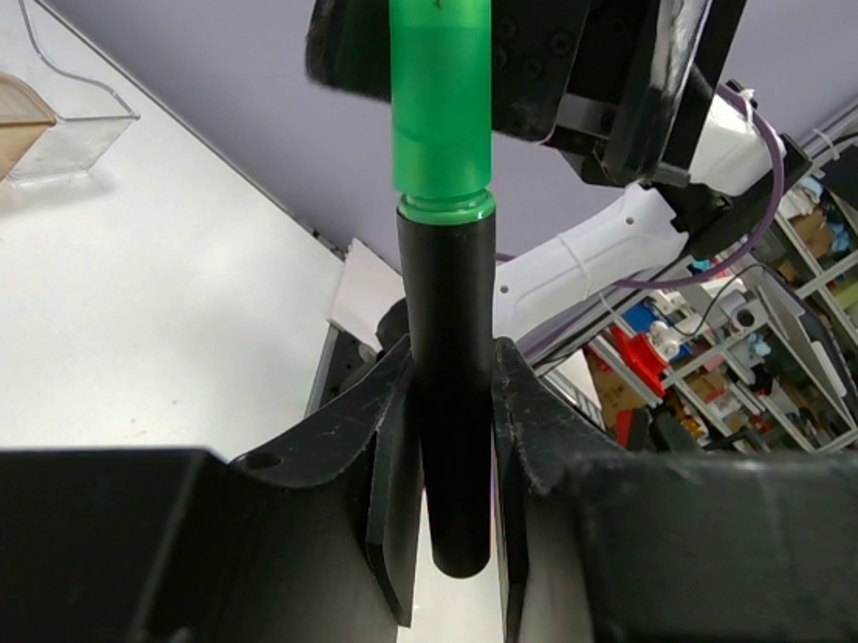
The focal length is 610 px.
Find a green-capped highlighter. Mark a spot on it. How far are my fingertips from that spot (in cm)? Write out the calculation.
Where the fingertips would meet: pixel (457, 345), depth ≈ 14.9 cm
Green-capped highlighter: pixel (440, 22), depth ≈ 8.9 cm
Ahead = object depth − fingertip depth = 8.9 − 14.9 = -6.0 cm
Right of the fingertips ≈ 0.0 cm
Down from the fingertips ≈ -5.4 cm
Straight-line distance = √(ahead² + right² + down²) = √((-6.0)² + 0.0² + (-5.4)²) = 8.1 cm
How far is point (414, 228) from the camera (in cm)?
9.9
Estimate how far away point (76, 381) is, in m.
0.36
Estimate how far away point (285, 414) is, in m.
0.48
